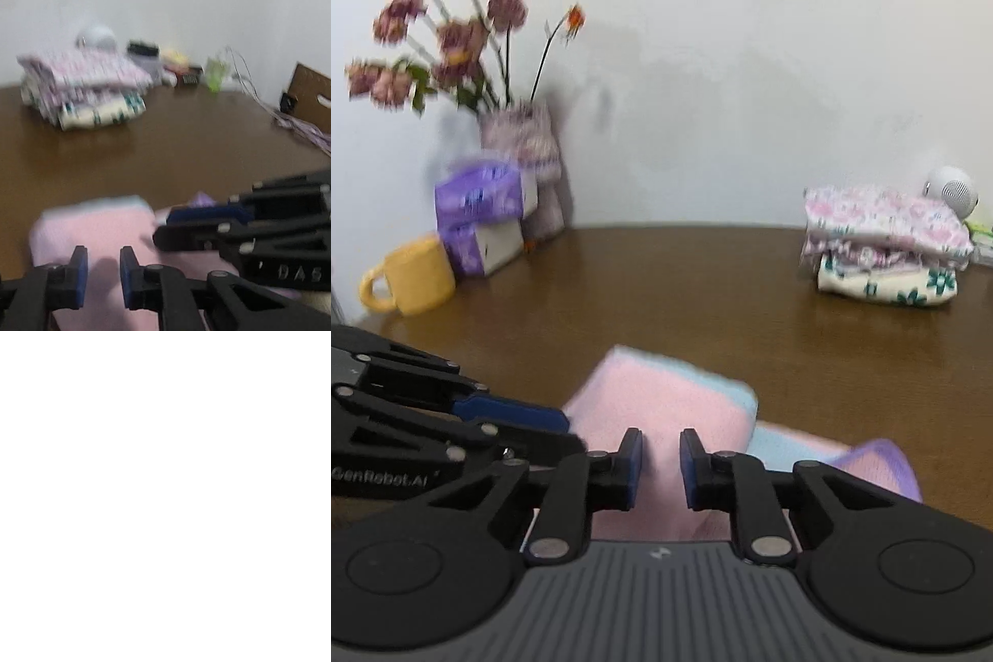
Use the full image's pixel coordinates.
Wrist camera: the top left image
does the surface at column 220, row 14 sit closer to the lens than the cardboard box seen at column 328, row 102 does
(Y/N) Y
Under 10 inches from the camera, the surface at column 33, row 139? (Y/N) N
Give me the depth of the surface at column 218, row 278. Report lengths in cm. Its depth is about 9.8 centimeters.
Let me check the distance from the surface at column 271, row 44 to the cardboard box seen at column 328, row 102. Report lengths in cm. Best guess: 45.6 centimeters.
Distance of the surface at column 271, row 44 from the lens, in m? That's 1.424 meters.
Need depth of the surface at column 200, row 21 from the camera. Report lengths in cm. Around 90.5 centimeters.
